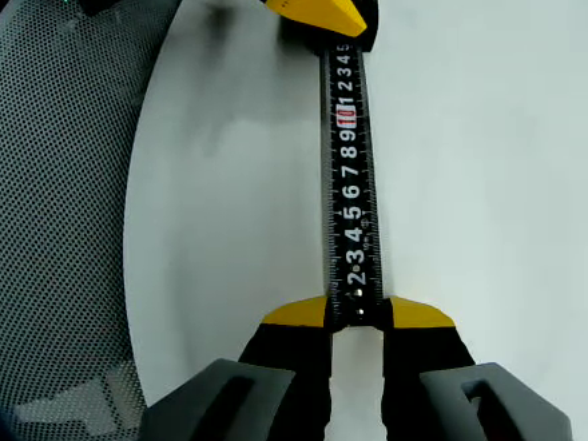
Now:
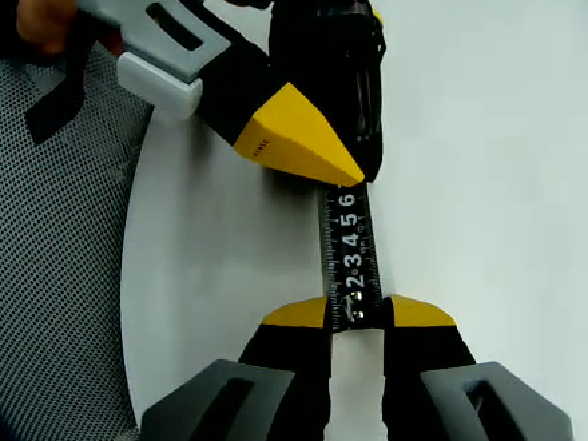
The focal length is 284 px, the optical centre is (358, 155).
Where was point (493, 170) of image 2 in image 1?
[479, 62]
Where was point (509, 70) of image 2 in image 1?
out of view
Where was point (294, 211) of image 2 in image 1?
[304, 86]
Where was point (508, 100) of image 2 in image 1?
[493, 15]
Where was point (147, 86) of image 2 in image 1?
out of view
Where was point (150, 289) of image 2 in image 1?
[159, 174]
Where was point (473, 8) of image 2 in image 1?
out of view
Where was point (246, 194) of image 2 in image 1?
[260, 77]
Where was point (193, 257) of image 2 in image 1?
[206, 135]
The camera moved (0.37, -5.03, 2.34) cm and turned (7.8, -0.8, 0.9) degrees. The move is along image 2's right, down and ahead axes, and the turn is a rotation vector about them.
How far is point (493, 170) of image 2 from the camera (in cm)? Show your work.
In image 1: (479, 62)
Lens distortion: too large to triangulate
Depth ~ 15.8 cm
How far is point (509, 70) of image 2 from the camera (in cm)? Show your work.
In image 1: out of view, so can't triangulate
Depth ~ 19.4 cm
